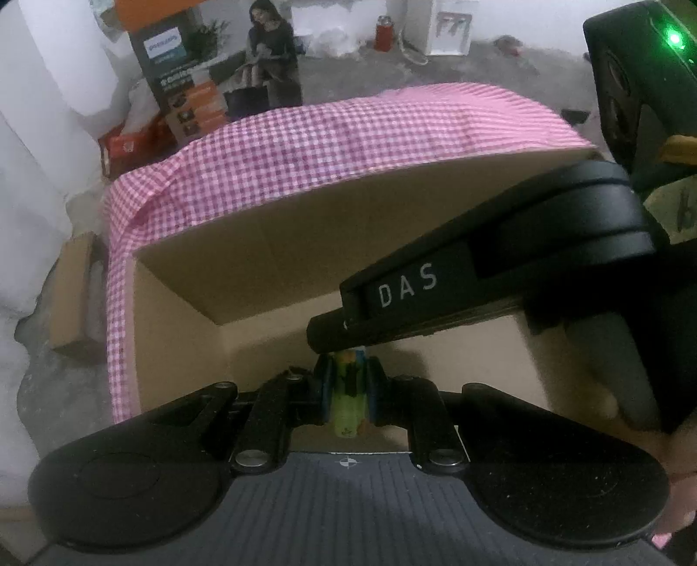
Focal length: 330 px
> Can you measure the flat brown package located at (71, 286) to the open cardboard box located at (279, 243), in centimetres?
~77.2 cm
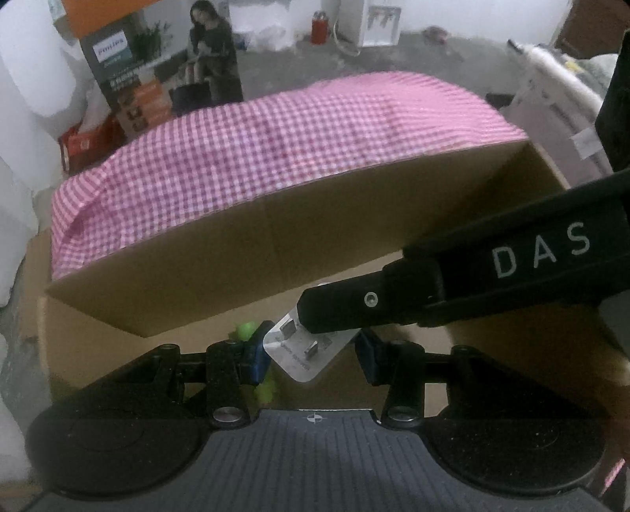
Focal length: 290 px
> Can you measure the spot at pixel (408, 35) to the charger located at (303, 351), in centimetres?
~206.9 cm
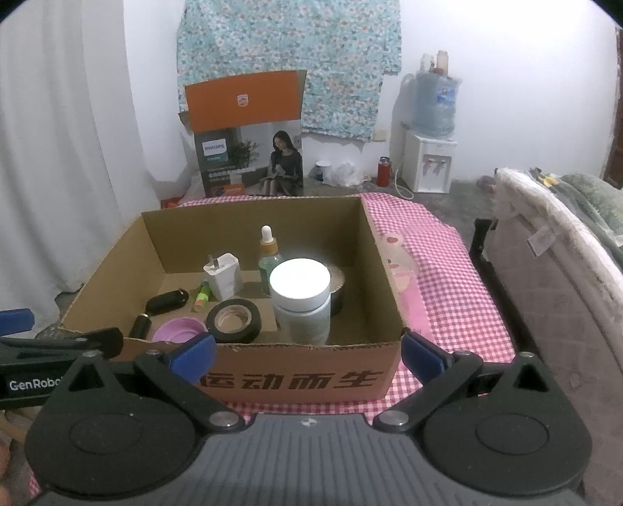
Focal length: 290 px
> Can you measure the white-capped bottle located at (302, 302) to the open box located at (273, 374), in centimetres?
~6.3 cm
